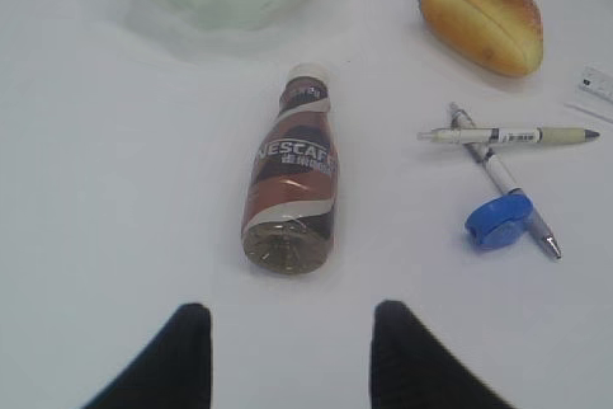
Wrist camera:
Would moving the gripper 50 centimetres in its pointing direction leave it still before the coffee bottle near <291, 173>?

No

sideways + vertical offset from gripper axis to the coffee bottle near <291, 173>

Right by 0.3 centimetres / down by 6.0 centimetres

